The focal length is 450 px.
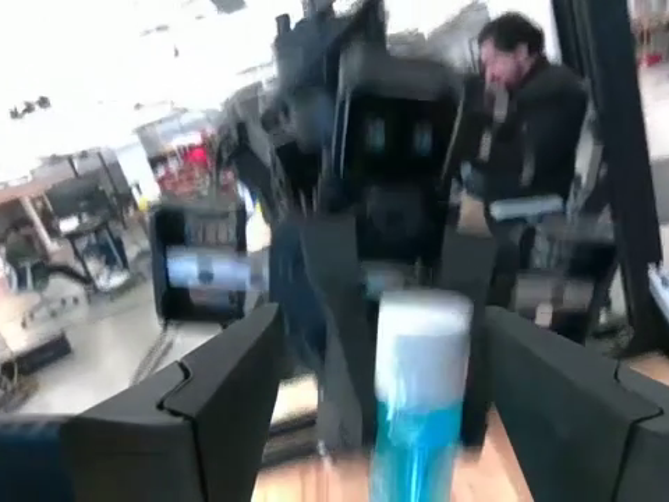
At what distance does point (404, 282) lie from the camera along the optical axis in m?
0.178

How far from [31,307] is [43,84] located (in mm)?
2002

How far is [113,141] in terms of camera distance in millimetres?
4139

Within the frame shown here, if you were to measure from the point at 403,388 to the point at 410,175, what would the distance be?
0.107 meters

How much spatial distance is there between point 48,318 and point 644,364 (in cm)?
489.8

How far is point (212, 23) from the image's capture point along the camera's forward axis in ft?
13.212

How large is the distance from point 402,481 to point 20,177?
15.864 feet

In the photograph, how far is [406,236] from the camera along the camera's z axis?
183 millimetres

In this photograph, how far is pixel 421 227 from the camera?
183 mm

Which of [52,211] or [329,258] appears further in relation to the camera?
[52,211]

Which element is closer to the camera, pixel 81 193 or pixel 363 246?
pixel 363 246

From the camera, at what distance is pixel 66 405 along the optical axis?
2987 mm

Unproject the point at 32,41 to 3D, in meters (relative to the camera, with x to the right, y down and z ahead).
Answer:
(-2.420, -1.684, 3.646)

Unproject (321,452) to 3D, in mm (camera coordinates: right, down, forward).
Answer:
(-16, 247, 550)

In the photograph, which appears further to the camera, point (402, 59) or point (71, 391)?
point (71, 391)

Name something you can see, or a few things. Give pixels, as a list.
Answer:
- person (521, 84)

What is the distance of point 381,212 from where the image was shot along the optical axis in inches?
7.21

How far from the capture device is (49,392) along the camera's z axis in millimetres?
3285
